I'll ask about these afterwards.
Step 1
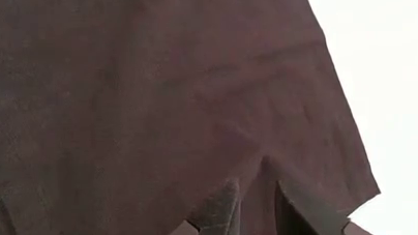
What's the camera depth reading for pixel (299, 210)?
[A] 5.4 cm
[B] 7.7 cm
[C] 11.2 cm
B
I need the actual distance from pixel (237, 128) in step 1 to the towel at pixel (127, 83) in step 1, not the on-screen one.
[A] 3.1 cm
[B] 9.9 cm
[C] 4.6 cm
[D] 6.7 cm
D
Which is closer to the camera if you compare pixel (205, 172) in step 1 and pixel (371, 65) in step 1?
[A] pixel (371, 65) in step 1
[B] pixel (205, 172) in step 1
B
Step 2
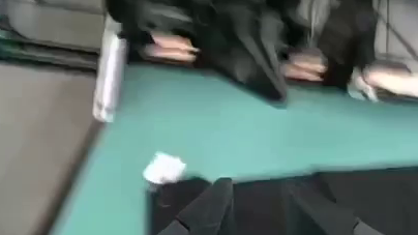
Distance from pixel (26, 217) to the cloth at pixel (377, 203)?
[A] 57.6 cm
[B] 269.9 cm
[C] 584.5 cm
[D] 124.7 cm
D
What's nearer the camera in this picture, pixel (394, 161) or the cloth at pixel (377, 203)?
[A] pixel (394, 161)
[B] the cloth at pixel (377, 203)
B
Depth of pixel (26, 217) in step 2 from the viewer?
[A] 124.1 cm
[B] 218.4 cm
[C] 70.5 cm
A
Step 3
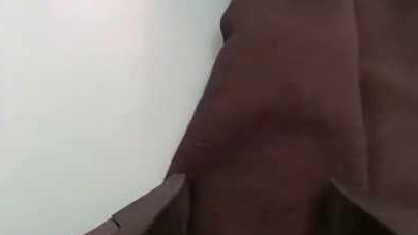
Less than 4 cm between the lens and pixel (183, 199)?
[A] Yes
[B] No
B
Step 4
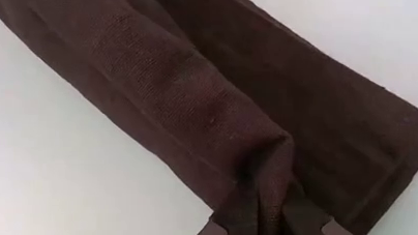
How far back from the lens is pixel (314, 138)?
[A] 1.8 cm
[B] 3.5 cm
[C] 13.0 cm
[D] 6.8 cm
C
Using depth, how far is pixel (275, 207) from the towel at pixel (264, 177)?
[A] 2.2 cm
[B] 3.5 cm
A
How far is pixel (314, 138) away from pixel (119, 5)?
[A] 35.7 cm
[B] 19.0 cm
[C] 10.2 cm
C
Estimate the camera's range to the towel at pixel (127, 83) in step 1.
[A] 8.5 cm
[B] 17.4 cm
B
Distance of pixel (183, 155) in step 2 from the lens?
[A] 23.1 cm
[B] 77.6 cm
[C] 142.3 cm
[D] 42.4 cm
D
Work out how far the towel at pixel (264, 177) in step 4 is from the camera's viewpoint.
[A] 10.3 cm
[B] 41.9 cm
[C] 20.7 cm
A
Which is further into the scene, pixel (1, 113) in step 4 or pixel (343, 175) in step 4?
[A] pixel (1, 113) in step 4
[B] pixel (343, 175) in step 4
A
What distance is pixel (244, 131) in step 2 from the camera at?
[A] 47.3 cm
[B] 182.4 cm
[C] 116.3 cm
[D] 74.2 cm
A
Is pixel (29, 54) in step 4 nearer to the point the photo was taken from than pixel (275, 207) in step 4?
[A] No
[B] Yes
A
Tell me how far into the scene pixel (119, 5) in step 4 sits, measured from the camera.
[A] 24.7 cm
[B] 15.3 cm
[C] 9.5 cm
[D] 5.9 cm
B
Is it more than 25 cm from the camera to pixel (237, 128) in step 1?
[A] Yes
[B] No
B
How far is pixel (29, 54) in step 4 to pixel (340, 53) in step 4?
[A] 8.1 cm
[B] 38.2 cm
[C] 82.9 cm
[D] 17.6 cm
D
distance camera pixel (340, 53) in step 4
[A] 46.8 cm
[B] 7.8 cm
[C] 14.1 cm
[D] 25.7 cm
C
